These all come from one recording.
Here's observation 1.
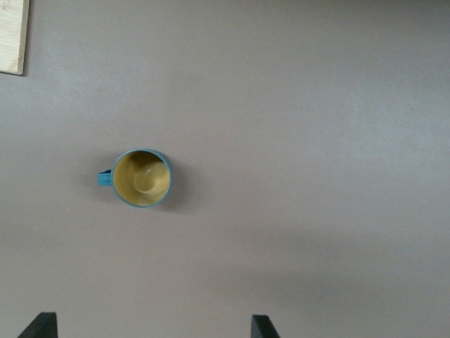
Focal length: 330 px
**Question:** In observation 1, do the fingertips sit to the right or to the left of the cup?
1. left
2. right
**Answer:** 2.

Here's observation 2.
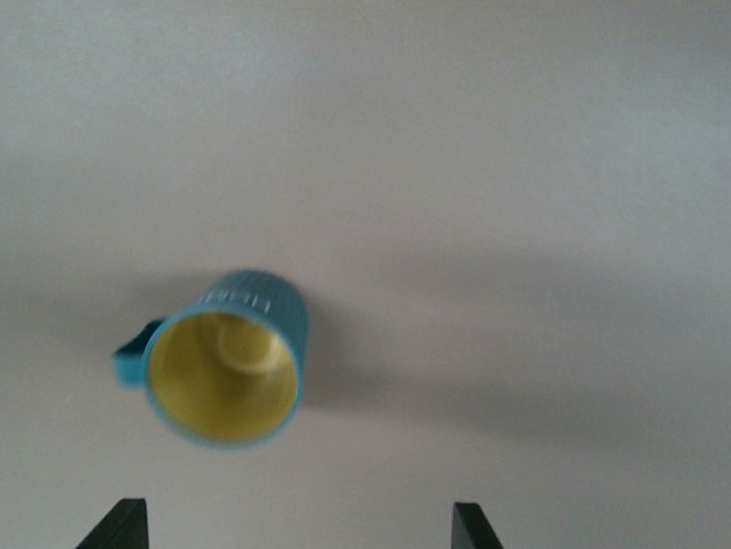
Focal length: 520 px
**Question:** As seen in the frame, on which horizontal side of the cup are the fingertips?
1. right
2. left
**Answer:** 1.

